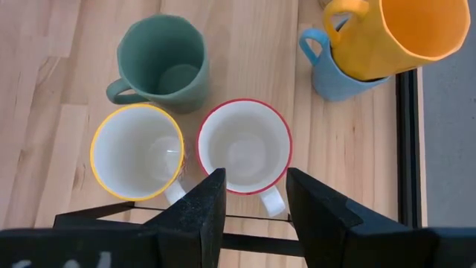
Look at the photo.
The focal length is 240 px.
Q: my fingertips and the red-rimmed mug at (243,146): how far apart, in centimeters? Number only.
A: 20.9
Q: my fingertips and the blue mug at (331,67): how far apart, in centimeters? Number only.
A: 23.0
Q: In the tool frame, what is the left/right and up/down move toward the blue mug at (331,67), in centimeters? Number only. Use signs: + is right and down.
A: 10.3, -3.0
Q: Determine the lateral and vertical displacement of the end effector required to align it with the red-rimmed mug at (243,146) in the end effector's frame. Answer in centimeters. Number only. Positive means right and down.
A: -0.1, 7.0
